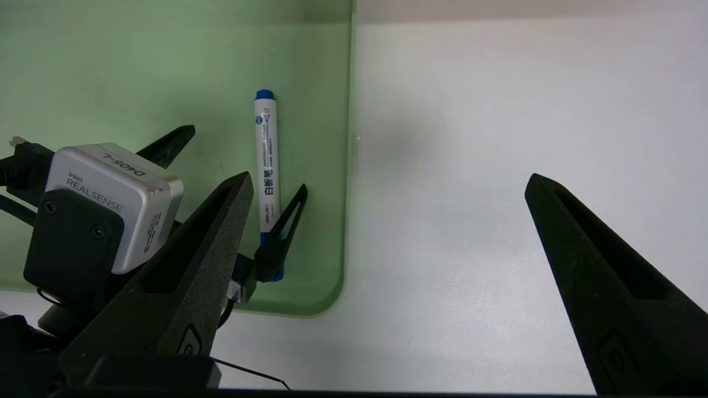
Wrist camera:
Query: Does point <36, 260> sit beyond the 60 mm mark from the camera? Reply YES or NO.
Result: YES
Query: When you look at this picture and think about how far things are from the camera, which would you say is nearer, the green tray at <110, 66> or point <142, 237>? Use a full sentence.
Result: Comparing the green tray at <110, 66> and point <142, 237>, the smaller distance from the camera belongs to point <142, 237>.
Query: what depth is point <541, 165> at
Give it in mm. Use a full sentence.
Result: Point <541, 165> sits 258 mm from the camera.
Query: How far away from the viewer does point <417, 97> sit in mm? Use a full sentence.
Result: Point <417, 97> is at a depth of 269 mm.
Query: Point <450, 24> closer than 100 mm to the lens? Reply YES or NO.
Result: NO
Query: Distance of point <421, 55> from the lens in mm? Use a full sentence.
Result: Relative to the camera, point <421, 55> sits at a depth of 268 mm.
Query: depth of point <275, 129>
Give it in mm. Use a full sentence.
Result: The depth at point <275, 129> is 273 mm.
